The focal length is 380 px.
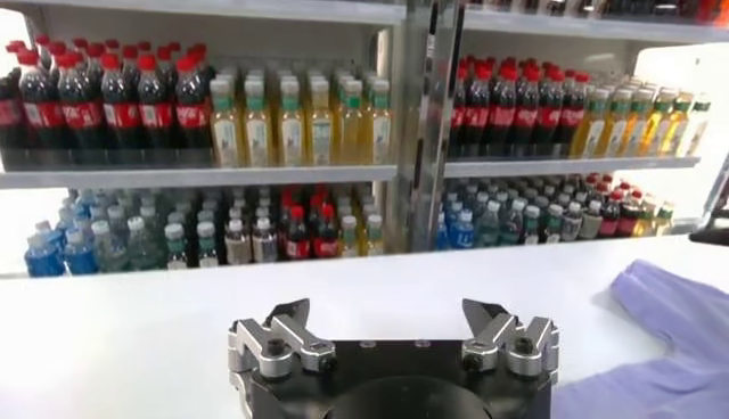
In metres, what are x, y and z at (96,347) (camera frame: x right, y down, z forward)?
(-0.211, 0.104, 0.293)

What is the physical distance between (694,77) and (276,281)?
148.4 cm

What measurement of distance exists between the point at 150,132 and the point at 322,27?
1.963 ft

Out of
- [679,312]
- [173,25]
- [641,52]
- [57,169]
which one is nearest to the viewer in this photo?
[679,312]

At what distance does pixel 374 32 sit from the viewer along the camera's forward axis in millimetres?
1151

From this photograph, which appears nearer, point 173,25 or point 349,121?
point 349,121

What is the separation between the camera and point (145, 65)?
0.772 metres

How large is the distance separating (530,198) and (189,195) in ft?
3.439

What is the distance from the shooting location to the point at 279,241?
99.5 cm

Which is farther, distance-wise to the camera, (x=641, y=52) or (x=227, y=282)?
(x=641, y=52)

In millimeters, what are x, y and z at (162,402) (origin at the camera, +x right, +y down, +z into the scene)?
(-139, 128, 256)

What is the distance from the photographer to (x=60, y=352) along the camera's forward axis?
28.7 centimetres

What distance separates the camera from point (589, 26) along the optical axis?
36.01 inches

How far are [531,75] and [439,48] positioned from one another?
0.359 meters

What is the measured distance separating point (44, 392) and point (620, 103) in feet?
4.230

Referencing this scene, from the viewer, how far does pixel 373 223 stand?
100.4 centimetres

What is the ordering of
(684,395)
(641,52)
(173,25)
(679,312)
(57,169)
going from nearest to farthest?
(684,395)
(679,312)
(57,169)
(173,25)
(641,52)

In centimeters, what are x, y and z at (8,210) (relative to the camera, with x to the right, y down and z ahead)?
(-98.1, -1.5, 102.7)

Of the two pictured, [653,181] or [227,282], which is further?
[653,181]

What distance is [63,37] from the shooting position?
0.989m

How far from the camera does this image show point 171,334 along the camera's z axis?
1.014ft

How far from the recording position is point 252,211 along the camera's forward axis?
3.363ft

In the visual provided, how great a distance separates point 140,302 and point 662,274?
55.0 cm
